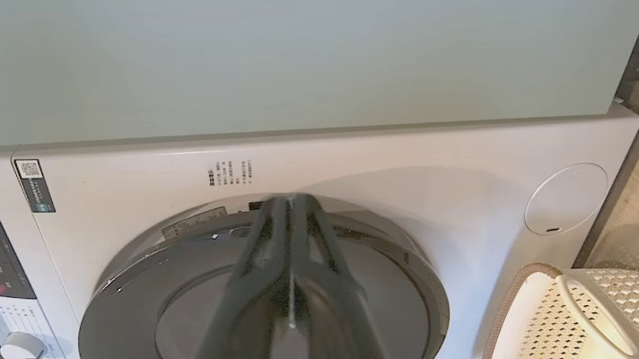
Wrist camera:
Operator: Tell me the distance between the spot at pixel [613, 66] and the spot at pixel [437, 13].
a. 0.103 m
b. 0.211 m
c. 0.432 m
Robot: b.
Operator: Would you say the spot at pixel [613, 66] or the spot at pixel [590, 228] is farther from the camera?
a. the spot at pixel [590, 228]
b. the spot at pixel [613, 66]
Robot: a.
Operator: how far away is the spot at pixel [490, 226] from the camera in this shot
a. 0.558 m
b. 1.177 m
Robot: a.
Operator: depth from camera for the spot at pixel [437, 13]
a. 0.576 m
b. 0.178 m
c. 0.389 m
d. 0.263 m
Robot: c.
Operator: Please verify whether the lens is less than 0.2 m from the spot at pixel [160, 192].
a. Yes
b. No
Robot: b.
